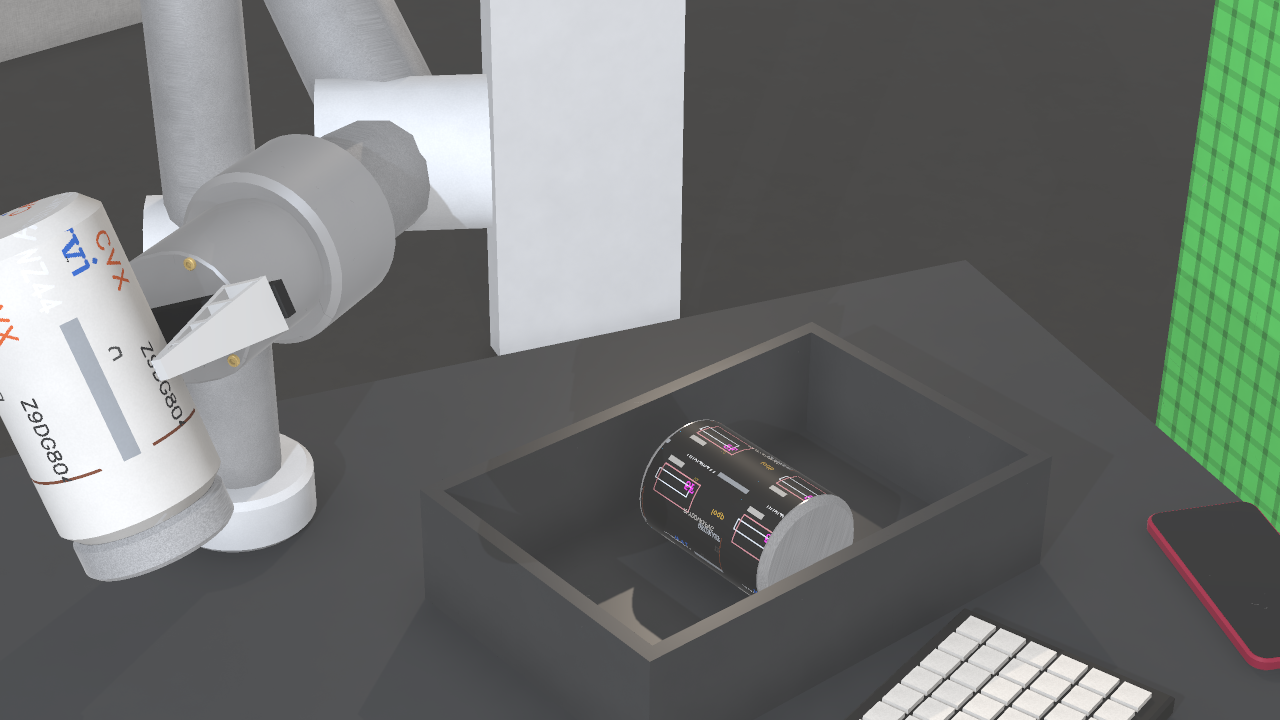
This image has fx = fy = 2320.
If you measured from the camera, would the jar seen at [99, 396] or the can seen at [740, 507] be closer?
jar
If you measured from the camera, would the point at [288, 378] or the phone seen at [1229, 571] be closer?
phone seen at [1229, 571]
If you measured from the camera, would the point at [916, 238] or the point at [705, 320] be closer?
point at [705, 320]
